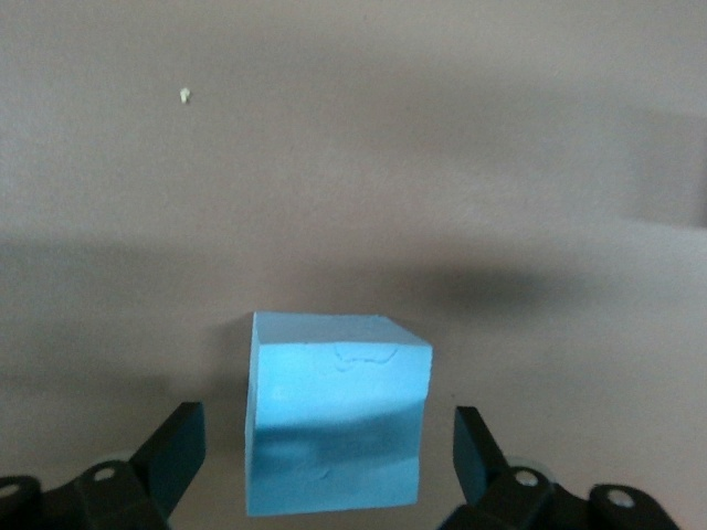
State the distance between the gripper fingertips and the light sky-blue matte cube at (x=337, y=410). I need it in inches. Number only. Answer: 1.2
